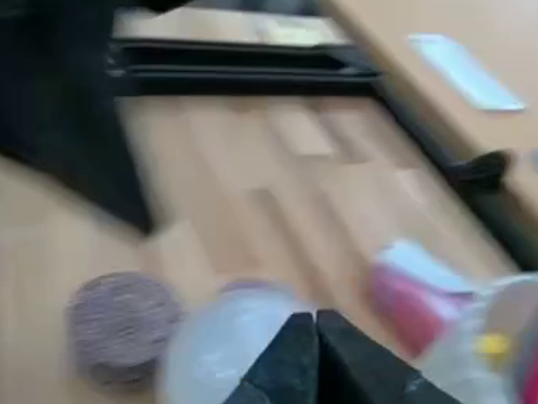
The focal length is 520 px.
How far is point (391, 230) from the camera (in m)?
0.439
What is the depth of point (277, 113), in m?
0.515
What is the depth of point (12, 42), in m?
0.136
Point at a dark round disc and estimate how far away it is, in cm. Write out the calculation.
Position in the image: (125, 324)
Endpoints: (92, 379), (142, 275)
Apparent size = √((142 - 92)² + (379 - 275)²) = 115 px
Actual size ≈ 6.2 cm
Depth = focal length · actual size / apparent size = 520 · 6.2 / 115 = 28.0 cm
